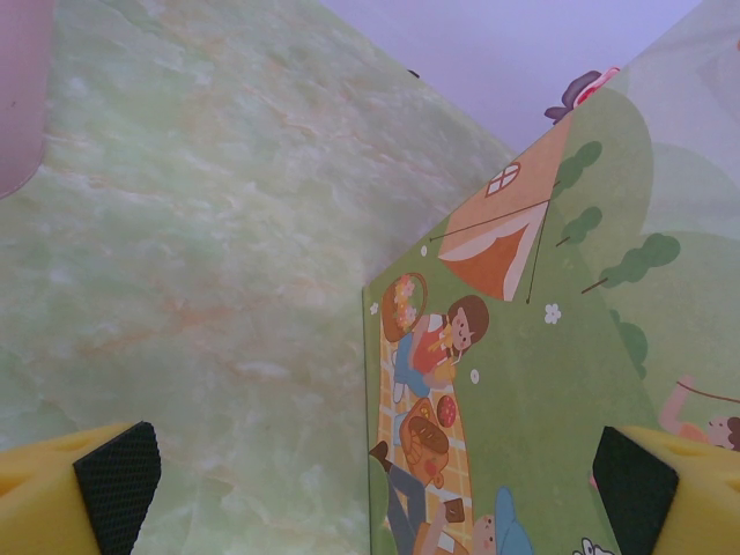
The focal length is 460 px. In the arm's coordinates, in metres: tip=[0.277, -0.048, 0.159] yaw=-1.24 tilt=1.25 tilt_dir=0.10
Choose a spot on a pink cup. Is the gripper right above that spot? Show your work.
Pink cup: pixel (27, 20)
Going straight down, the gripper lands at: (181, 521)
Offset right in the image ≈ -0.118 m
Offset up in the image ≈ 0.135 m
Image right, in the arm's axes = (cos(yaw), sin(yaw)) = (cos(-1.24), sin(-1.24)) = (0.325, -0.946)
Image up, in the arm's axes = (-sin(yaw), cos(yaw)) = (0.946, 0.325)
Move = offset right · image right + offset up · image up = -0.118 · (0.325, -0.946) + 0.135 · (0.946, 0.325) = (0.089, 0.156) m
New position = tip + move = (0.277, -0.048) + (0.089, 0.156) = (0.366, 0.108) m
Length of the move = √(0.089² + 0.156²) = 0.180 m
Lined up (within 0.02 m)? 0.180 ≥ 0.02, so no
